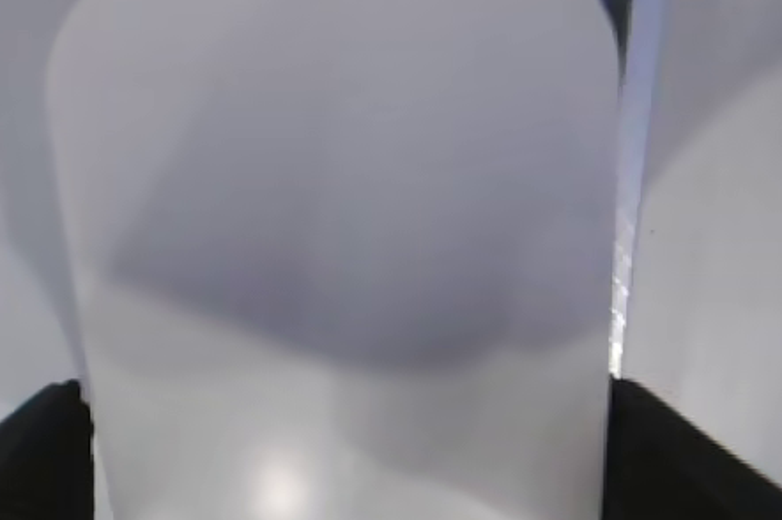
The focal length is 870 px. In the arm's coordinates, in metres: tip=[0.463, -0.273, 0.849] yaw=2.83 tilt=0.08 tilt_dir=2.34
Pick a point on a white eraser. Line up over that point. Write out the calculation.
White eraser: pixel (340, 305)
Going straight down, the gripper lands at: (335, 434)
Gap right in the picture ≈ -0.001 m
Gap up in the picture ≈ 0.028 m
Picture right, in the arm's axes = (cos(yaw), sin(yaw)) = (cos(2.83), sin(2.83)) = (-0.952, 0.307)
Picture up, in the arm's axes = (-sin(yaw), cos(yaw)) = (-0.307, -0.952)
Move = gap right * picture right + gap up * picture up = -0.001 * (-0.952, 0.307) + 0.028 * (-0.307, -0.952) = (-0.008, -0.027) m
New position = tip + move = (0.463, -0.273) + (-0.008, -0.027) = (0.455, -0.300) m
Distance to move = sqrt((-0.008)^2 + (-0.027)^2) = 0.028 m
Lined up before moving (within 0.02 m)? 0.028 >= 0.02, so no
